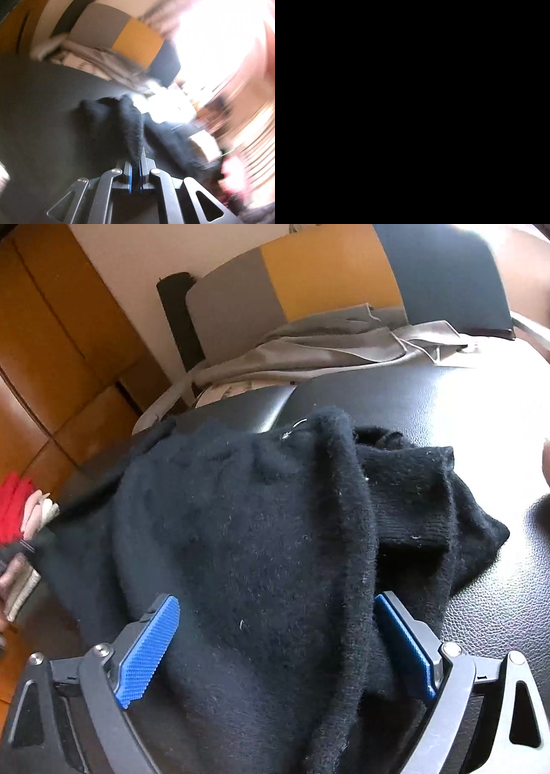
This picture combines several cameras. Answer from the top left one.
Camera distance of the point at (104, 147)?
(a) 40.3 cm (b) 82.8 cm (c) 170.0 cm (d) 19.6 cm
(d) 19.6 cm
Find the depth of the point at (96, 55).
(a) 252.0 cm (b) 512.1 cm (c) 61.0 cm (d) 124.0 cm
(c) 61.0 cm
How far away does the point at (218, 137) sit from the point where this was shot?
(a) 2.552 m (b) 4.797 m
(a) 2.552 m
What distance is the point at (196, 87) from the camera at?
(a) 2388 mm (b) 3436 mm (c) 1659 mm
(c) 1659 mm
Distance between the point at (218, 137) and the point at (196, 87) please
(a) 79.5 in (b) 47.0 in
(a) 79.5 in
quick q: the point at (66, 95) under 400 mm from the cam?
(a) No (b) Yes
(b) Yes
